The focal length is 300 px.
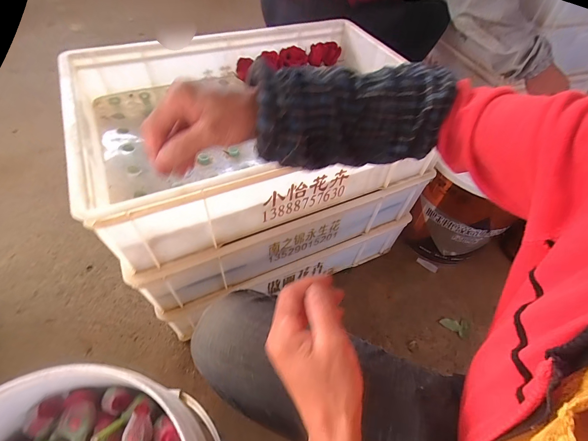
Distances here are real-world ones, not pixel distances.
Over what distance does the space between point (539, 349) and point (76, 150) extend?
51.9 cm

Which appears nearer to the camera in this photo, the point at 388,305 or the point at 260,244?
the point at 260,244

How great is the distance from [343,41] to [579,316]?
0.745 meters

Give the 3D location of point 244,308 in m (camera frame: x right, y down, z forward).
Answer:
(-0.057, 0.101, 0.346)

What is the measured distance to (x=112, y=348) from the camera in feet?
2.270

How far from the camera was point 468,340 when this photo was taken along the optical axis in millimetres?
759

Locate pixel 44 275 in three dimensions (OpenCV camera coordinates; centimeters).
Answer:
(-65.1, 14.4, 78.7)

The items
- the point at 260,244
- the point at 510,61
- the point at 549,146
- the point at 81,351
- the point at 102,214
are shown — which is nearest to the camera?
the point at 549,146

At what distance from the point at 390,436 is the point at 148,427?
27.2 cm

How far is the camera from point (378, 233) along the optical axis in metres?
0.761

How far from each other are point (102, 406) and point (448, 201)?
76.6 cm

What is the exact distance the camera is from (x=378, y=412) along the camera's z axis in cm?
32.4

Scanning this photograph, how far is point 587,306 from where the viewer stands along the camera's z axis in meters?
0.184

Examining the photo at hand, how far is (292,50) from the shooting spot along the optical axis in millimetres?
713

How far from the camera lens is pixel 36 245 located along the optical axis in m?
0.830

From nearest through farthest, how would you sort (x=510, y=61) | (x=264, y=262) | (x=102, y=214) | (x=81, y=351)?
(x=102, y=214), (x=264, y=262), (x=81, y=351), (x=510, y=61)

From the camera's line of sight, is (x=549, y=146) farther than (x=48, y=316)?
No

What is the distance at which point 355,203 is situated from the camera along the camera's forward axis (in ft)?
1.958

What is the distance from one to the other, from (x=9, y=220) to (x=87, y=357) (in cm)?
52.4

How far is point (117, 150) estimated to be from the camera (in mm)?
498

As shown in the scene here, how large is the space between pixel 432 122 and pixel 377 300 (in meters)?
0.584

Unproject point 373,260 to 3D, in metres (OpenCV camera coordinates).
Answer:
(0.230, 0.116, 0.871)
